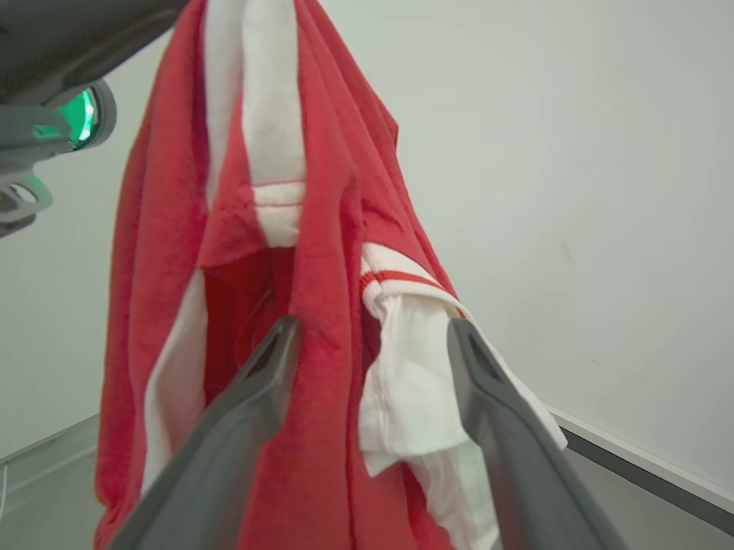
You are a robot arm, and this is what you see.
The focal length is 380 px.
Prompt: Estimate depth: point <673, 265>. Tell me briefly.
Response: From the viewpoint of this photo, point <673, 265> is 444 millimetres away.

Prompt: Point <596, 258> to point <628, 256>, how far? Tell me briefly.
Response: The vector from point <596, 258> to point <628, 256> has a length of 40 millimetres.

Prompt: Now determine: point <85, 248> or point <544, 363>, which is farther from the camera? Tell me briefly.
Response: Comparing how far point <85, 248> and point <544, 363> are from the camera, the farther is point <544, 363>.

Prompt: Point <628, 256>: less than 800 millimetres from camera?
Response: yes

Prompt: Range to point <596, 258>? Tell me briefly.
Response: Along the camera's viewing axis, point <596, 258> is 515 millimetres out.

